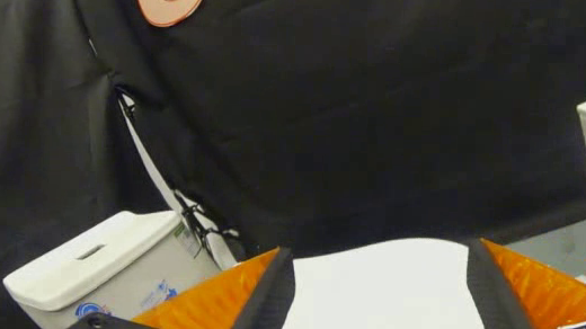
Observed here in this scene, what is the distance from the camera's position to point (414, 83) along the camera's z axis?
1.018 m

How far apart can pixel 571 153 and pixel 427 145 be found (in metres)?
0.535

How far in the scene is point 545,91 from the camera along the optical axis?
35.93 inches

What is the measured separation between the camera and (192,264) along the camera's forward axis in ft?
2.229

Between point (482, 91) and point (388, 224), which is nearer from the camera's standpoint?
point (482, 91)

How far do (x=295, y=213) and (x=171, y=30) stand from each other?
913 millimetres

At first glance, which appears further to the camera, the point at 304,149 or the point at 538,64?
the point at 304,149

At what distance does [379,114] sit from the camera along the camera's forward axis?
3.637ft

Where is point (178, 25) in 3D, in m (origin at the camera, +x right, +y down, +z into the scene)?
(-0.429, -0.528, 1.151)

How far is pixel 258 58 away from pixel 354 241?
88.9 centimetres

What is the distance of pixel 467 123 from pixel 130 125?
128.8 cm

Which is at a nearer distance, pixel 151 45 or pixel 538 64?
pixel 538 64

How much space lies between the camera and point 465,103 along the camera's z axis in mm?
1007

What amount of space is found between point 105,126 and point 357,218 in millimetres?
1068

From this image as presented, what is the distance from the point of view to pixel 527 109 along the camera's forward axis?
960mm

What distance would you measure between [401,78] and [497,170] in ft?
1.660

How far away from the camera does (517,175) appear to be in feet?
3.571

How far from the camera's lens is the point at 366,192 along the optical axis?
1292 millimetres

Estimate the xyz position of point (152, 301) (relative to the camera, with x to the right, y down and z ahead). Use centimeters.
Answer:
(-26.2, 28.8, 56.7)

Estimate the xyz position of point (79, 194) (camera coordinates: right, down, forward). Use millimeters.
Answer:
(-804, 171, 1172)

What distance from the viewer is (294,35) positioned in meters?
1.043
